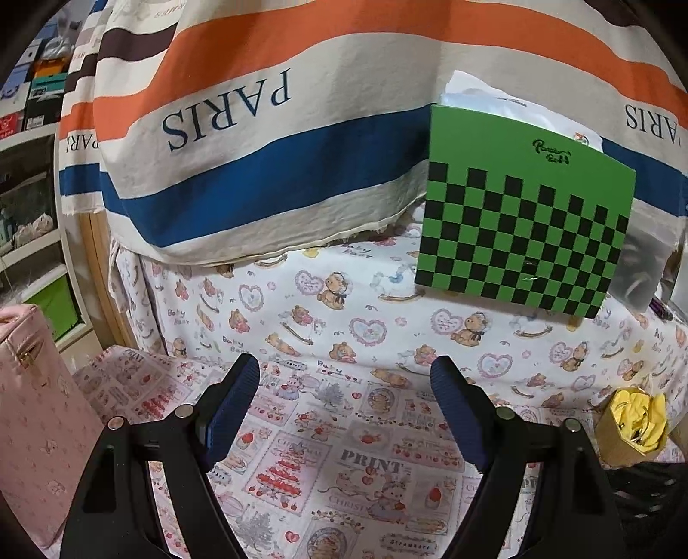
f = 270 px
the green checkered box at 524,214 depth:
14.4 cm.
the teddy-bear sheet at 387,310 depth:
23.6 cm.
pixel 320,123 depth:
17.9 cm.
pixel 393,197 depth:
24.2 cm.
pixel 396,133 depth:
20.0 cm.
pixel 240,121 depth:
18.6 cm.
